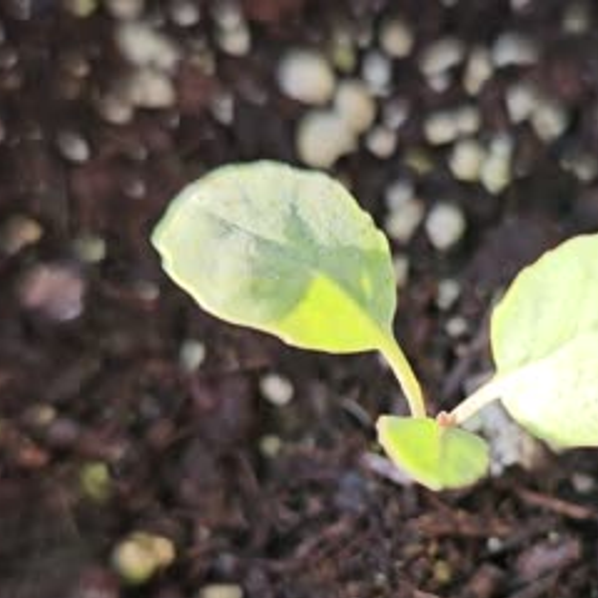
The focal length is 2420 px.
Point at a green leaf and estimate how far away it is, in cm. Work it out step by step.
Pixel: (285, 260)
Opposite edges: (178, 195), (419, 387)
Size in the image = √((419 - 178)² + (387 - 195)²) = 308 px
Real size ≈ 1.9 cm
Depth = focal length × real size / size in the image = 2420 × 1.9 / 308 = 14.9 cm
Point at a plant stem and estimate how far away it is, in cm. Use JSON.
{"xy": [404, 377], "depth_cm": 16.0}
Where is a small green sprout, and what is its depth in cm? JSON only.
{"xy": [541, 327], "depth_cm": 15.5}
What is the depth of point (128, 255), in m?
0.187
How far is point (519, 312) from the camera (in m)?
0.156
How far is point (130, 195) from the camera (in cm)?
18.7
